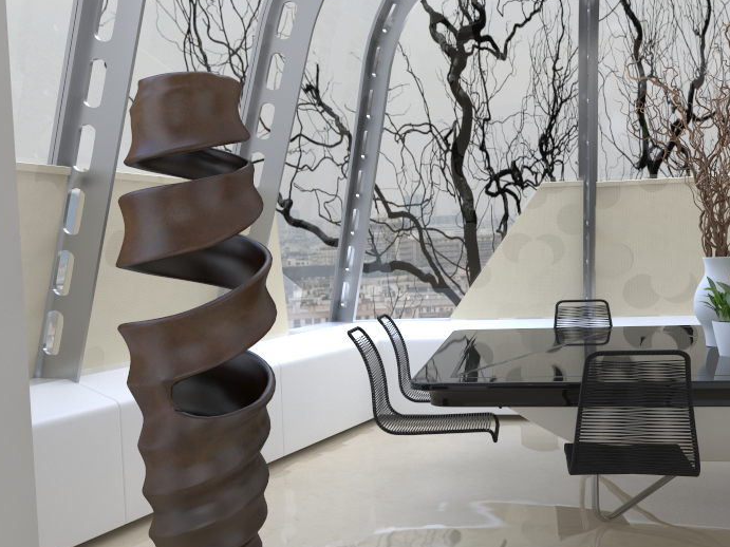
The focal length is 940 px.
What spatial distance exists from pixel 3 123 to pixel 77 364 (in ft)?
7.15

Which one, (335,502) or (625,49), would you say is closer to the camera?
(335,502)

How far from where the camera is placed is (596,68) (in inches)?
267

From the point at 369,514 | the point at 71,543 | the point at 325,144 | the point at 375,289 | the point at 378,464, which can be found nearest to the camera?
the point at 71,543

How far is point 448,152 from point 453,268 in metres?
0.92

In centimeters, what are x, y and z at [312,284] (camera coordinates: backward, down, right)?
(-713, 9, -40)

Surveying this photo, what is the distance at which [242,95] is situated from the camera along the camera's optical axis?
559 centimetres

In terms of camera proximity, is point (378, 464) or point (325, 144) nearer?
point (378, 464)

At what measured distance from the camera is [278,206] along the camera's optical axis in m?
6.34

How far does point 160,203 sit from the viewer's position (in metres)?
2.71

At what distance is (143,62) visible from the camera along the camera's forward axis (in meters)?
4.69

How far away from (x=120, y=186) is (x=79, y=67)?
64 cm

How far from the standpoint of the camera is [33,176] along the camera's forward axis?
13.4 ft

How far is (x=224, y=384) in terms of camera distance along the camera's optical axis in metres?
3.11

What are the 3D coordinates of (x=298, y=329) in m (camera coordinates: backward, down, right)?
(-6.89, 0.42, -0.49)

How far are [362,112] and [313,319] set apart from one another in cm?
162

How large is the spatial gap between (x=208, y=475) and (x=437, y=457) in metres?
3.23

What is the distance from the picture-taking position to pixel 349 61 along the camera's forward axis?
22.1 ft

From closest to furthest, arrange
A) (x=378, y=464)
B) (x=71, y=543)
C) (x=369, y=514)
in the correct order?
(x=71, y=543)
(x=369, y=514)
(x=378, y=464)

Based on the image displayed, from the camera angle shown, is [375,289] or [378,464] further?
[375,289]

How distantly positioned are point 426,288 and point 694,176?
3.15 meters

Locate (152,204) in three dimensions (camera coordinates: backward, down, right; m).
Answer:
(-2.71, -0.20, -0.62)

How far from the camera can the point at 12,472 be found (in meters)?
2.34
